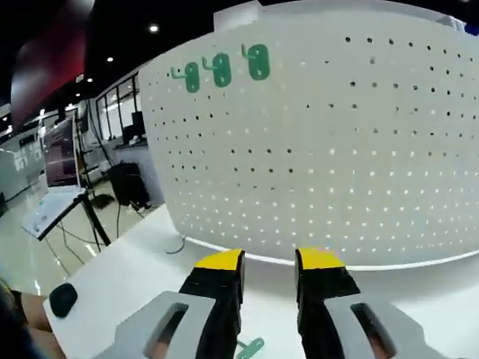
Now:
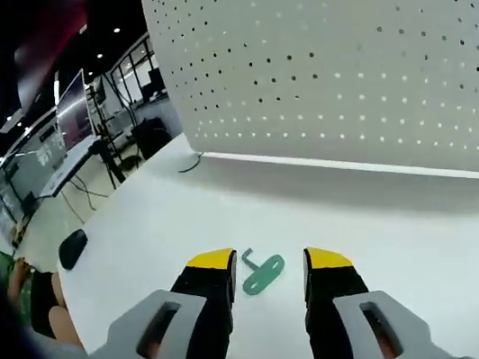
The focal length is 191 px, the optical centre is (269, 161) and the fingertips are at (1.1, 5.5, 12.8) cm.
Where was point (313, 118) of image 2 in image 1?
[287, 216]
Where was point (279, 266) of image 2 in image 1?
[260, 344]
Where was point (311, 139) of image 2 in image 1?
[283, 235]
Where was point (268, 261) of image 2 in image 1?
[253, 342]
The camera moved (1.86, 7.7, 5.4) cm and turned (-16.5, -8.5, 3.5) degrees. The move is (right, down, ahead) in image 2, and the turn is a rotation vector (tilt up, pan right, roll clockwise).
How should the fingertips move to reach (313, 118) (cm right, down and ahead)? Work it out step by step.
In image 1: (287, 216)
Lens distortion: too large to triangulate
Depth ≈ 22.7 cm
Right of the camera ≈ 5.4 cm
Down from the camera ≈ -5.3 cm
Offset = (right, down, depth) − fingertips = (5.4, -5.3, 22.7) − (1.1, 5.5, 12.8) = (4.3, -10.8, 9.9) cm
Between the fingers? no
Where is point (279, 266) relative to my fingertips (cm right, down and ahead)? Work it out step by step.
In image 1: (260, 344)
Lens distortion: too large to triangulate
Depth ≈ 14.7 cm
Right of the camera ≈ 0.8 cm
Down from the camera ≈ 9.1 cm
Offset = (right, down, depth) − fingertips = (0.8, 9.1, 14.7) − (1.1, 5.5, 12.8) = (-0.3, 3.6, 1.9) cm
Between the fingers? no
